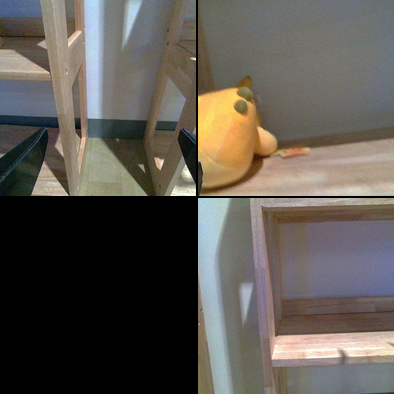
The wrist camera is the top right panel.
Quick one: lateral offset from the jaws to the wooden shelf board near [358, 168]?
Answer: right by 0.09 meters
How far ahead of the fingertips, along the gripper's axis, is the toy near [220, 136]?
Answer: 0.15 meters
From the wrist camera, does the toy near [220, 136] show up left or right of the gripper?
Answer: left
